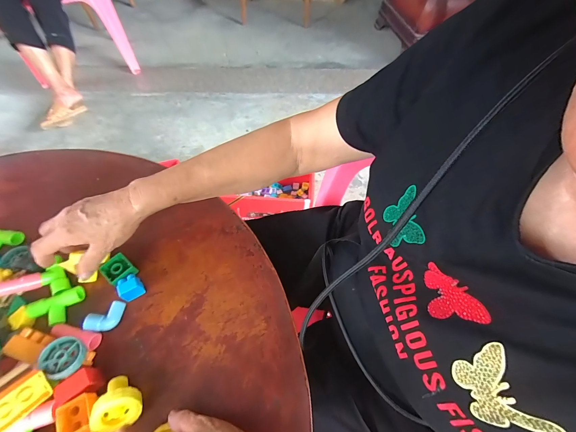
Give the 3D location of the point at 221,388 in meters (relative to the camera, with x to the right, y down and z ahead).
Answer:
(-0.075, 0.196, 0.303)

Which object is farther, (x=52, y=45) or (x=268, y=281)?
(x=52, y=45)

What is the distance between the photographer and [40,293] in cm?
35.4

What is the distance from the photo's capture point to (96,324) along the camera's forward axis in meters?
0.325

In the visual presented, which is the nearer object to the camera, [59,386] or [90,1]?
[59,386]

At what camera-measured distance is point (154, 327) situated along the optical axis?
337 millimetres

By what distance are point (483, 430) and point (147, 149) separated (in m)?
1.537

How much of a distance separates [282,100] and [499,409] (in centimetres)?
156.0

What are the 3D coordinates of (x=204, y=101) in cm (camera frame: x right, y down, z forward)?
(-49.2, -67.2, 155.7)

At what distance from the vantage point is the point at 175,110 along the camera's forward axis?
1525mm

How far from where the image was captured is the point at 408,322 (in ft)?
0.744

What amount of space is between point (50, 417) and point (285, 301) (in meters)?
0.266

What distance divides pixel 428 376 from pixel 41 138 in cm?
190.0

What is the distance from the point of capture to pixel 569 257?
0.481 feet

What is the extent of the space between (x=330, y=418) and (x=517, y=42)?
1.350ft

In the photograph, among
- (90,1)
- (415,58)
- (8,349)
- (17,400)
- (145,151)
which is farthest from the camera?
(90,1)

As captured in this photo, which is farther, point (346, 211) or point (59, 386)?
point (346, 211)

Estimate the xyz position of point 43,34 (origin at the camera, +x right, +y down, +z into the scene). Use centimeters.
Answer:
(-135.4, -100.1, 147.0)

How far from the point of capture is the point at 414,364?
0.219 meters

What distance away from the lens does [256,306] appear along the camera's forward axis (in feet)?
1.152

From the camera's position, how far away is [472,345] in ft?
0.585

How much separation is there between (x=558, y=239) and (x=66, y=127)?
6.250 feet

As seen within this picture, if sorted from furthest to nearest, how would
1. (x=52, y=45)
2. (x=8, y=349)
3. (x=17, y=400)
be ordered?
(x=52, y=45) > (x=8, y=349) > (x=17, y=400)
